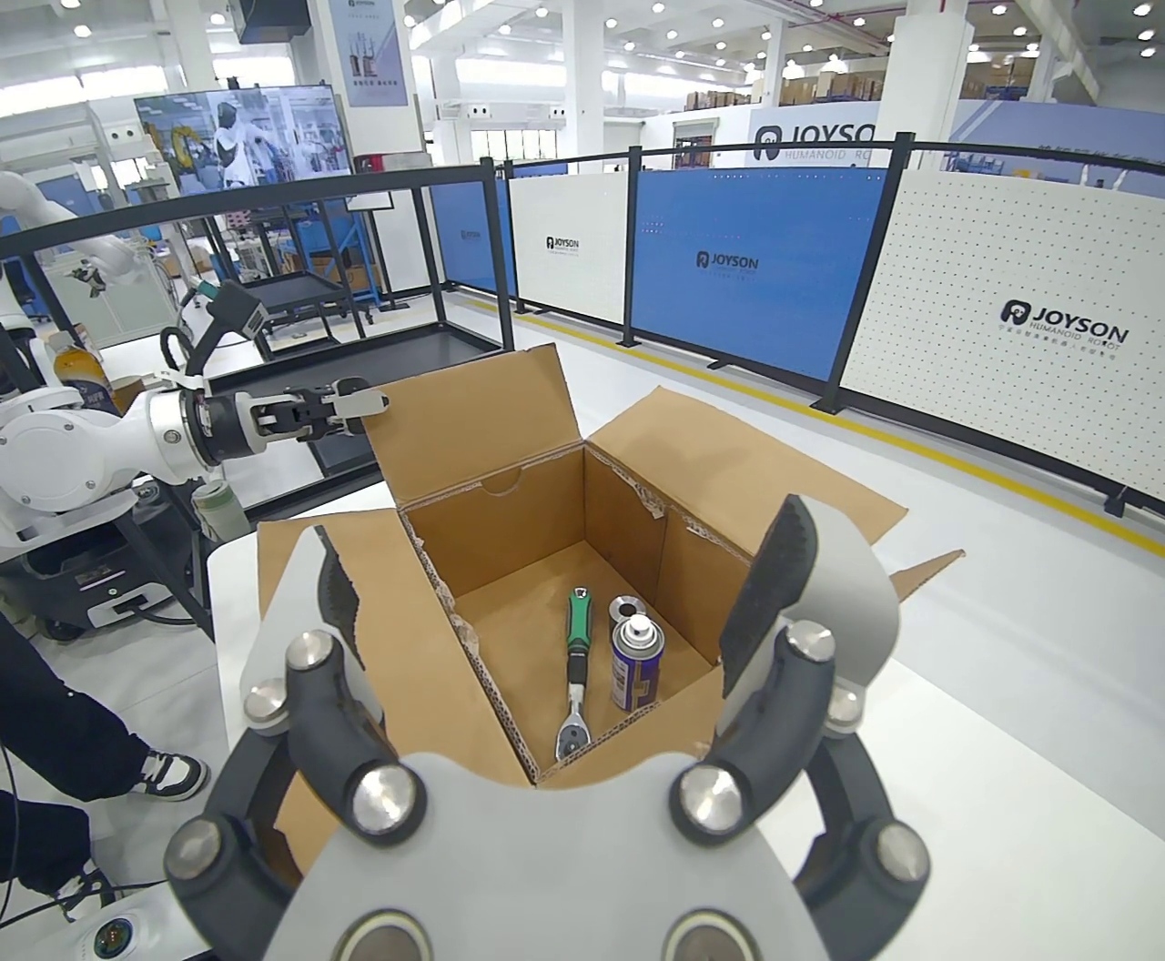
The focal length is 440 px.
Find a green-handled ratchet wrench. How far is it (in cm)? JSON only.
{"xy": [574, 665], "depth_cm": 43.2}
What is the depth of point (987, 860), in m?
0.301
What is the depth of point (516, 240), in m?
3.685
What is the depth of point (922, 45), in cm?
274.1
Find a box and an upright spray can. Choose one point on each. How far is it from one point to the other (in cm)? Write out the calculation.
Box: pixel (481, 427), depth ≈ 47.7 cm
Upright spray can: pixel (634, 662), depth ≈ 35.4 cm
Difference in the image plane ≈ 24.8 cm
Depth difference = 47.7 − 35.4 = 12.3 cm
Distance = √(difference in the image plane² + depth difference²) = √(24.8² + 12.3²) = 27.7 cm
